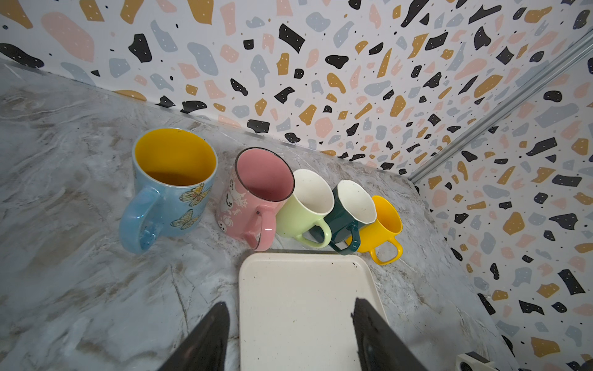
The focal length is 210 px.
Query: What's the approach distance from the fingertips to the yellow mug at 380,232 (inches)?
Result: 10.0
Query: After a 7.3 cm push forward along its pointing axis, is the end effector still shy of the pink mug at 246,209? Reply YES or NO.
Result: YES
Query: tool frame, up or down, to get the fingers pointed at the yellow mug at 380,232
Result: down
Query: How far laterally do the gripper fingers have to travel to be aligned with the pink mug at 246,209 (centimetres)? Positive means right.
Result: -5.8
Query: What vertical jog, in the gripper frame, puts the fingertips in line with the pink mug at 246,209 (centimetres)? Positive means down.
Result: 4.9
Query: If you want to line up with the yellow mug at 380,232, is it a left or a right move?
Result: right
